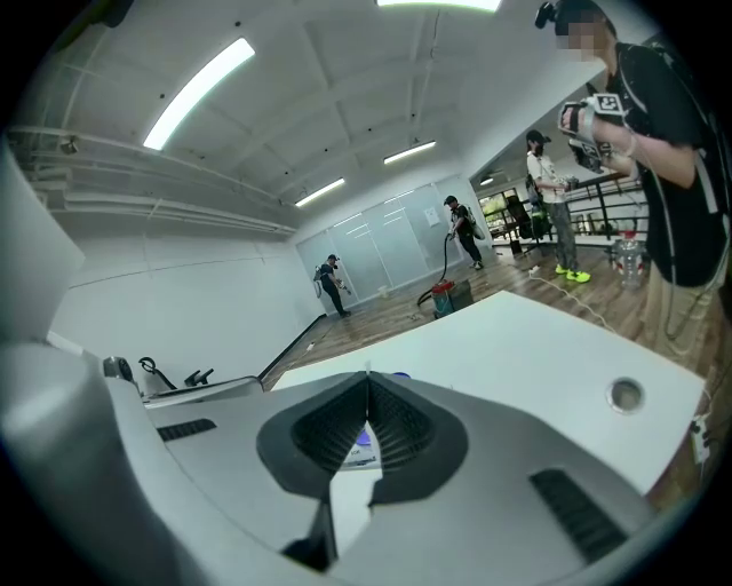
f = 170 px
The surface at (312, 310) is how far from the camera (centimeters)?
446.5 cm from the camera.
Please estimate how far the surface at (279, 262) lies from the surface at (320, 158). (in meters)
Looks like 2.597 m.
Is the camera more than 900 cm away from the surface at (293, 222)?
No
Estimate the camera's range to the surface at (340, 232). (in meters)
About 4.430 m from the camera.
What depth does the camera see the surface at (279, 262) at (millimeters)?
About 3951 mm.
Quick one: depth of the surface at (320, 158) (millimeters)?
The depth is 3141 mm.
